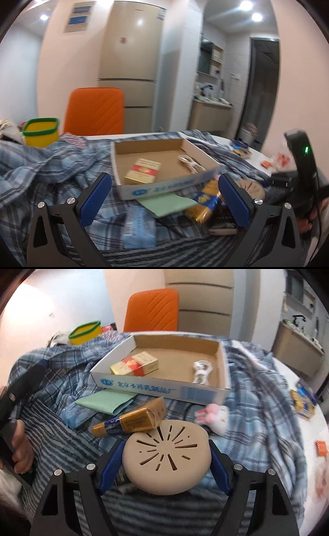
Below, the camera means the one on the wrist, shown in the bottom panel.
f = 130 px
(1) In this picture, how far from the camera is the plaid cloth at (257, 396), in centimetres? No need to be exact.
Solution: 19 centimetres from the camera.
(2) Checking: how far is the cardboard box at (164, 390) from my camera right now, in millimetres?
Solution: Looks like 186 millimetres.
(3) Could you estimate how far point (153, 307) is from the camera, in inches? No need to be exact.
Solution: That's 19 inches.
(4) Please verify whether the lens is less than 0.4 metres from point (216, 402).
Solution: Yes.
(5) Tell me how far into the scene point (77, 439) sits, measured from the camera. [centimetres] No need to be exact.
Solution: About 14 centimetres.
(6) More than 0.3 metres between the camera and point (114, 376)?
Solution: No.
